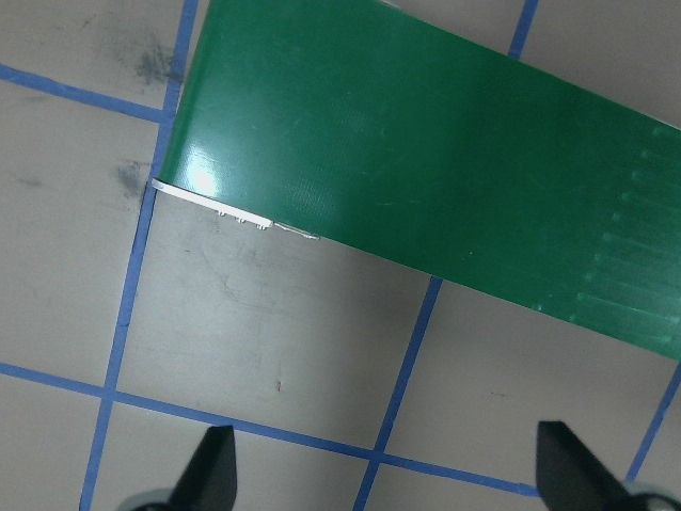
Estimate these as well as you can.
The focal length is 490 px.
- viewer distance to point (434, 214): 329 millimeters
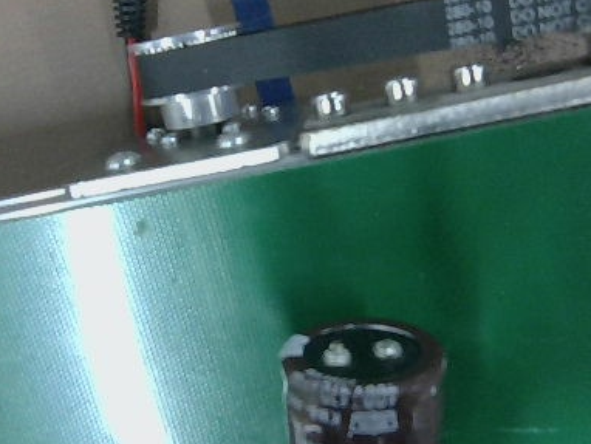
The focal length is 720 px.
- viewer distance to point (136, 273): 151 millimeters
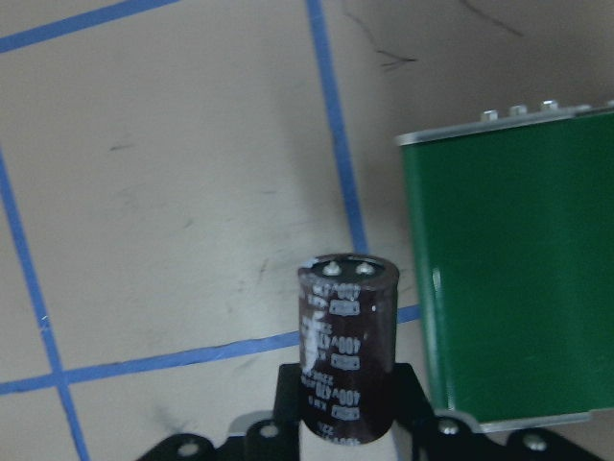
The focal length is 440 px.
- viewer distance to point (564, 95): 276 millimeters
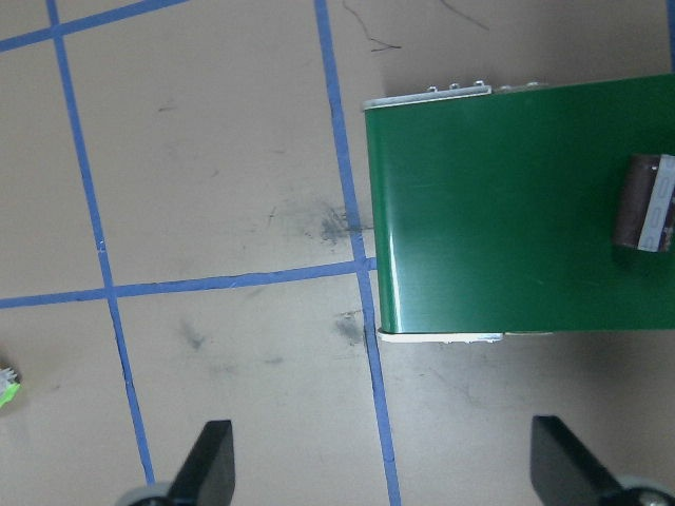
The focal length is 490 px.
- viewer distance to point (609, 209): 293 millimeters
